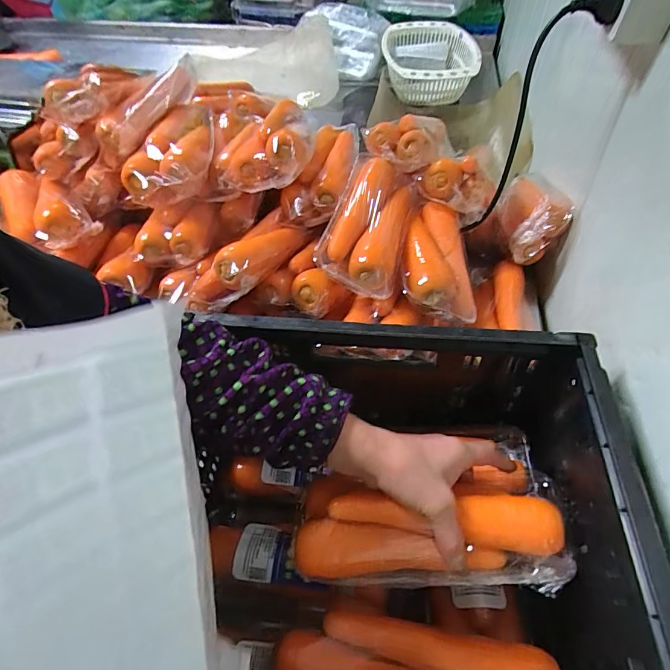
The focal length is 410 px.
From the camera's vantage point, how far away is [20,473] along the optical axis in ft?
0.332

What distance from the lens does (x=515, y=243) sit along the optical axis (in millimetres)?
543

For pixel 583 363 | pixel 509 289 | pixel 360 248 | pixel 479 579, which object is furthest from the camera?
pixel 509 289

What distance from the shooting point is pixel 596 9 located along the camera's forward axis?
1.378ft

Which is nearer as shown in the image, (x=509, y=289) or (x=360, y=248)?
(x=360, y=248)

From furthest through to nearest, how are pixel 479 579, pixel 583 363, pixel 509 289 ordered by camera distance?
pixel 509 289 > pixel 583 363 > pixel 479 579

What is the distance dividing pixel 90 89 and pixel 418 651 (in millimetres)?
662

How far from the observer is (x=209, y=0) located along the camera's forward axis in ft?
6.860

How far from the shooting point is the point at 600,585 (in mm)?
422

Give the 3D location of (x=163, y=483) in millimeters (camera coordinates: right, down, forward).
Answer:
(-57, 49, 137)

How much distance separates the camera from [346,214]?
1.564ft

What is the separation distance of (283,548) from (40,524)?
356 millimetres

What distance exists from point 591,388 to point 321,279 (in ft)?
0.919

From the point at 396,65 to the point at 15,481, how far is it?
3.662ft

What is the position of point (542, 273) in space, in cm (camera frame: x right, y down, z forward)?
(30.0, -9.0, 58.9)

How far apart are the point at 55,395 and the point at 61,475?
0.074 feet

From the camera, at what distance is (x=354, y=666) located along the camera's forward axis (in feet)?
1.119

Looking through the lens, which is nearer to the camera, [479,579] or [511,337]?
[479,579]

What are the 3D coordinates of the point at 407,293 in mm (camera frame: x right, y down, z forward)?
(79, -45, 445)

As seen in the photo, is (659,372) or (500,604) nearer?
(659,372)

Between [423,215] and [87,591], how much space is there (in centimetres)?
50.4

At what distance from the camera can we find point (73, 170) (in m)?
0.553

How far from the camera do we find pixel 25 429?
10.0cm
